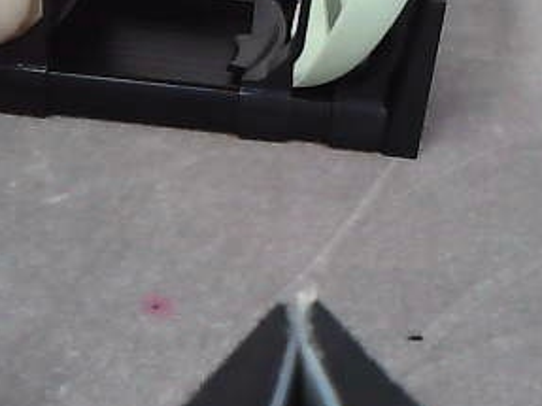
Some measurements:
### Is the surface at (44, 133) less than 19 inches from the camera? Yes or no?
Yes

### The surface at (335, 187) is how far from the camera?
Its depth is about 14.2 inches.

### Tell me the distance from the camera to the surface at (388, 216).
13.7 inches or so.

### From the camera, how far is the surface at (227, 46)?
Estimated at 17.5 inches.

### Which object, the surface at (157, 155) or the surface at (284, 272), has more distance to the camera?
The surface at (157, 155) is further away.

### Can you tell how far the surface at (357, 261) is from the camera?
12.8 inches.

